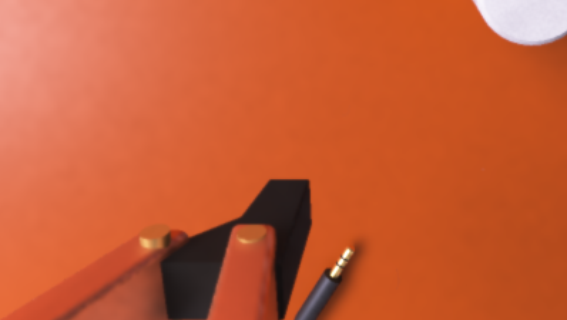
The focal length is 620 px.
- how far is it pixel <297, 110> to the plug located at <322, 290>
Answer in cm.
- 6.9 centimeters
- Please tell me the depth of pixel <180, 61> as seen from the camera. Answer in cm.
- 21.4 centimeters
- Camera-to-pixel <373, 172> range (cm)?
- 21.9 centimeters
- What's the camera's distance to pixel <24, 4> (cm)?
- 21.4 centimeters
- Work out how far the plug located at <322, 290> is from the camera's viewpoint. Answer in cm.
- 23.5 centimeters
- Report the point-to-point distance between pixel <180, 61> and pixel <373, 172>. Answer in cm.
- 7.6 centimeters
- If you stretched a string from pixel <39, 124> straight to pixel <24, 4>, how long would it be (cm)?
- 4.2 centimeters
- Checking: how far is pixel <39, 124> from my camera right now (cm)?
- 23.2 centimeters
